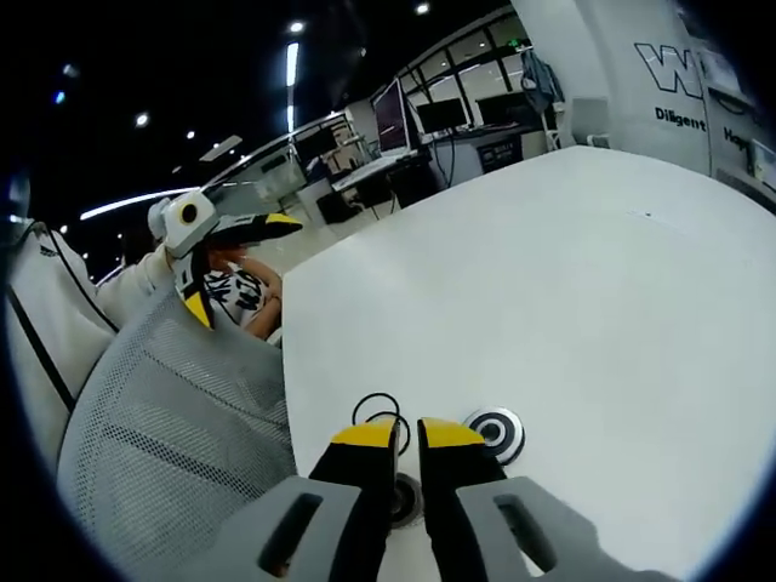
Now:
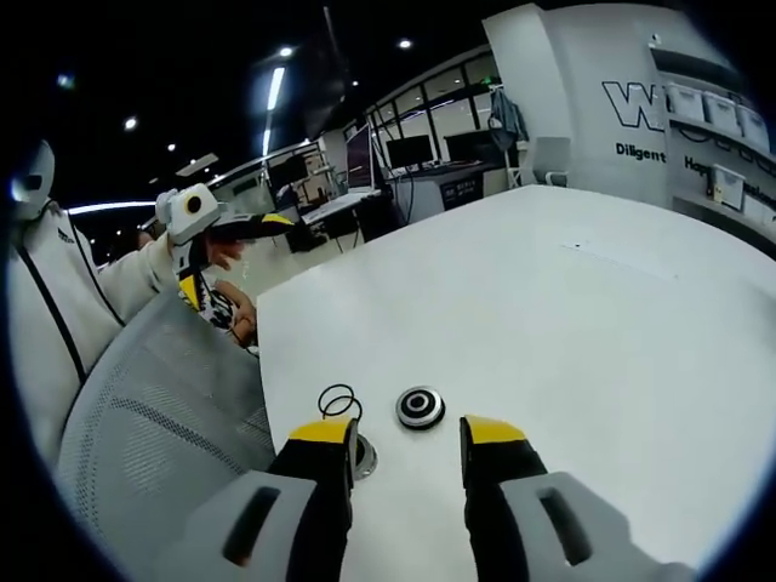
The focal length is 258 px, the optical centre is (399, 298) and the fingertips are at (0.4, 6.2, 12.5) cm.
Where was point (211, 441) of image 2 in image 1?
[217, 464]
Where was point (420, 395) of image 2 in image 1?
[493, 421]
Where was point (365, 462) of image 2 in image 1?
[416, 509]
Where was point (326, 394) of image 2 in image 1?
[363, 406]
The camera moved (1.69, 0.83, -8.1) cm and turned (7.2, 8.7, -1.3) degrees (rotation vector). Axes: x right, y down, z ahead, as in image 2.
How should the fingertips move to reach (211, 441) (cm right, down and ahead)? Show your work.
Same point in image 1: (217, 464)
Lens distortion: too large to triangulate
Depth by eye ≈ 17.4 cm
Right of the camera ≈ -18.7 cm
Down from the camera ≈ 14.3 cm
From the fingertips = (right, down, depth) - fingertips = (-18.7, 14.3, 17.4) - (0.4, 6.2, 12.5) = (-19.1, 8.1, 4.9) cm
Would closing now pinch that exact spot? no
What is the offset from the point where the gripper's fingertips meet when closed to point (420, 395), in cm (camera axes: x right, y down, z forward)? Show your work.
Same point in image 1: (493, 421)
Lens distortion: too large to triangulate
Depth by eye ≈ 21.7 cm
Right of the camera ≈ 1.8 cm
Down from the camera ≈ 8.7 cm
From the fingertips = (right, down, depth) - fingertips = (1.8, 8.7, 21.7) - (0.4, 6.2, 12.5) = (1.4, 2.5, 9.2) cm
Would closing now pinch that exact spot? no
